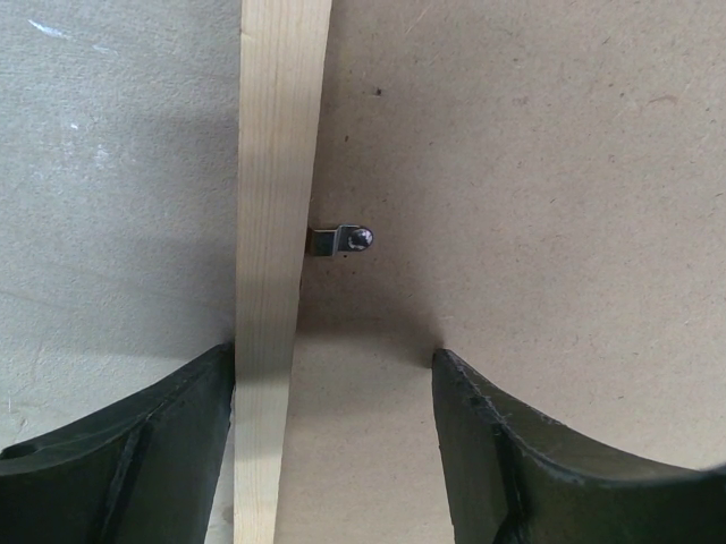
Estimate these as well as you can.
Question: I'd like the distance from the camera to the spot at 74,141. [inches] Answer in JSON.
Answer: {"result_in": 4.1}

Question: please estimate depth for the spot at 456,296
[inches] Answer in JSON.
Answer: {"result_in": 5.9}

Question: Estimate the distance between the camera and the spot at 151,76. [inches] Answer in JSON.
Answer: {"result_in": 3.9}

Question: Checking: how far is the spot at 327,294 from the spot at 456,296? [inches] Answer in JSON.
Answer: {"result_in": 1.6}

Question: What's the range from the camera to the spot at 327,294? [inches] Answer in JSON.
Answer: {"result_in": 5.6}

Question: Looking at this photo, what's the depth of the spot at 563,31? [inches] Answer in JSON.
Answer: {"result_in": 4.3}

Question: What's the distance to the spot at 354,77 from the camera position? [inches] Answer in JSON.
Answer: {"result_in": 4.2}

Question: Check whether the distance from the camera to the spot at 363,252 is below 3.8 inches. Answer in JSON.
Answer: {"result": false}

